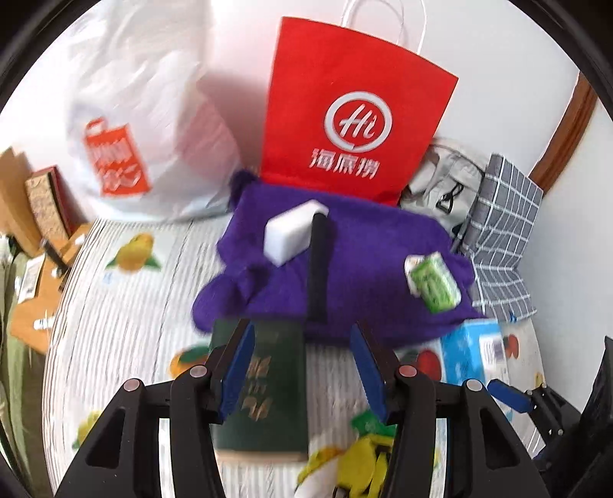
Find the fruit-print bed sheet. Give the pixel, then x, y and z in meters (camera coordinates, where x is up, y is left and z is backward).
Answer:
[127,307], at (-0.047, 0.206, -0.217)

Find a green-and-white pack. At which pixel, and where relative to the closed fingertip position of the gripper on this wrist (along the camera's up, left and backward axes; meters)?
[433,284], offset (0.012, -0.172, -0.146)

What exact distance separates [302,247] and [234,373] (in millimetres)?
219

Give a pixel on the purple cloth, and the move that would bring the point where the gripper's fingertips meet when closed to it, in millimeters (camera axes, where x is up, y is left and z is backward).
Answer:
(345, 268), offset (32, -56, -177)

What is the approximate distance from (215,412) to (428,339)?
0.279 meters

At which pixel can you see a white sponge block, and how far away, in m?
(295, 230), 0.260 m

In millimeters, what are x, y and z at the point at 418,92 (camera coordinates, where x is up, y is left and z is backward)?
(212, -141, -203)

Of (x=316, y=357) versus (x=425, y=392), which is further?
(x=316, y=357)

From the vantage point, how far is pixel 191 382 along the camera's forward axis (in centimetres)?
6.8

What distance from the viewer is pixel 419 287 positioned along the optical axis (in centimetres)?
30.4

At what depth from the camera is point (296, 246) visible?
27.9cm

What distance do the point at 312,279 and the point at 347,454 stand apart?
0.195 metres

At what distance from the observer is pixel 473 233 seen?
31.3 centimetres

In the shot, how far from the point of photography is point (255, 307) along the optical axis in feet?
0.819

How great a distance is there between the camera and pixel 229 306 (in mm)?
218

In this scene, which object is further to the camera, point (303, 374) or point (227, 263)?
point (227, 263)

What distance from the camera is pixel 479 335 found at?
224 mm

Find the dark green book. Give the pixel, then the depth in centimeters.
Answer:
[264,391], 15.6 centimeters

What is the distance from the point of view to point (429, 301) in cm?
29.0

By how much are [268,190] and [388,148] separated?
177mm

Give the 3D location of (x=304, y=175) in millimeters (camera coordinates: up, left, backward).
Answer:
(128, -3, -315)

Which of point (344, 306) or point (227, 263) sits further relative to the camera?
point (344, 306)

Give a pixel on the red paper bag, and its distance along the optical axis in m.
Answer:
(356,107), 0.228 m
